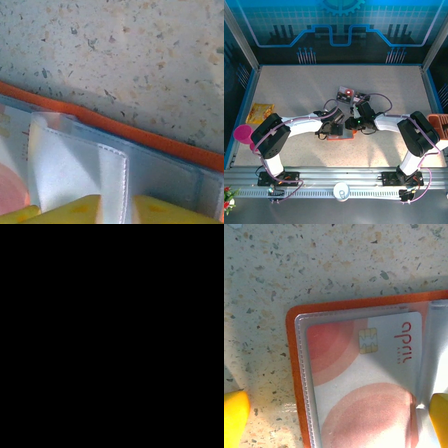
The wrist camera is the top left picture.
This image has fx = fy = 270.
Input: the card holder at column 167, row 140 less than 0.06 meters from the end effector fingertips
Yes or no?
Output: Yes
